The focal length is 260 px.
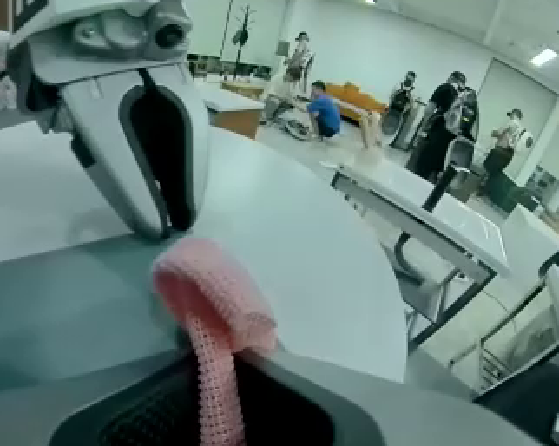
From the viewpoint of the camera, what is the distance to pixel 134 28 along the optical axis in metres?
0.102

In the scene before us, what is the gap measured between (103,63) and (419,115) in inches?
260.49

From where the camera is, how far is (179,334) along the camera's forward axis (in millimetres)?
115

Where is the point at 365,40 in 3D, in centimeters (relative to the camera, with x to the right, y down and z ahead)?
(216.4, -415.9, 532.4)

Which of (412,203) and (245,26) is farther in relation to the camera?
(245,26)

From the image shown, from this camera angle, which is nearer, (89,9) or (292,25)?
(89,9)

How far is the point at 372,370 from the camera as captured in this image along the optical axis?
6.13 inches

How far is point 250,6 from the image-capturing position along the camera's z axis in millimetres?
4260

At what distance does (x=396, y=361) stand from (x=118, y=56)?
0.806 ft

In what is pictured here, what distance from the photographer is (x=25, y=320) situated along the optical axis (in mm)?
84

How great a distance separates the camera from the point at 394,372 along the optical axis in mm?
155

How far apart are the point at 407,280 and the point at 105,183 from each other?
1.374 metres

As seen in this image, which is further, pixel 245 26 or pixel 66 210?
pixel 245 26

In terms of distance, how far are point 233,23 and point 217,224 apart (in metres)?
5.603

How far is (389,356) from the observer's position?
160mm

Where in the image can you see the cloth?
(212,285)

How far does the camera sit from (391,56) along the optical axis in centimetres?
527.1

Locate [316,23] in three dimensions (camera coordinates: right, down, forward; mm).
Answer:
(1117, -4854, 5516)
